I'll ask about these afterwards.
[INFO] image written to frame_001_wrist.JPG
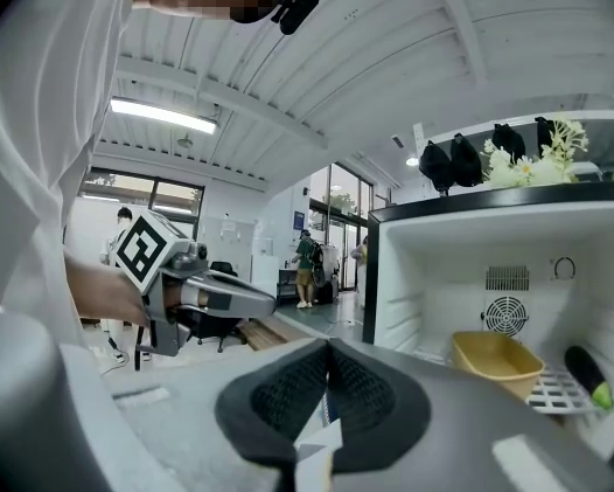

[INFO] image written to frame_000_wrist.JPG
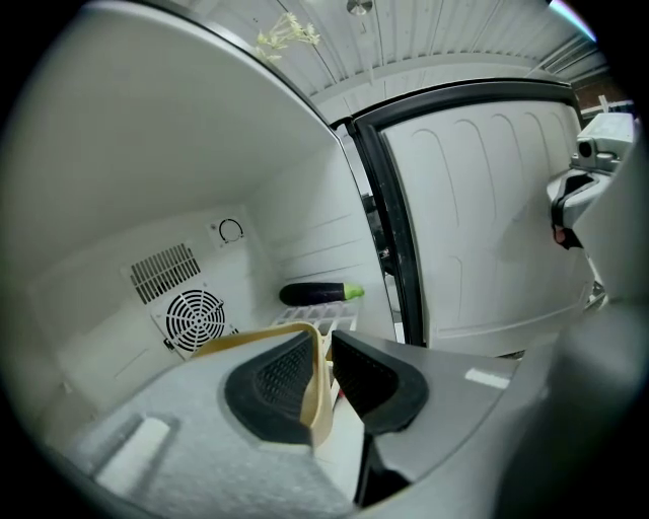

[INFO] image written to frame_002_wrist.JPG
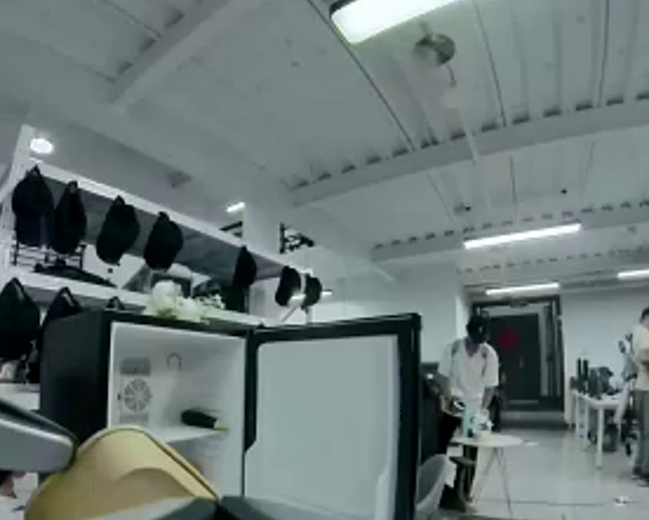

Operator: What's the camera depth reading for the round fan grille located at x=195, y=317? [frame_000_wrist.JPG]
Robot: 0.5 ft
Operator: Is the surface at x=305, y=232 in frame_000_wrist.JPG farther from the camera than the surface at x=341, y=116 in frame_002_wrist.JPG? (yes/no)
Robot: no
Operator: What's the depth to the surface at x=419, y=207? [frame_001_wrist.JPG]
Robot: 0.6 ft
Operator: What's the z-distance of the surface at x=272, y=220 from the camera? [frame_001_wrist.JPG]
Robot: 12.2 ft
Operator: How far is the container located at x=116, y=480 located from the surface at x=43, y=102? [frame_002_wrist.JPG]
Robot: 7.8 ft
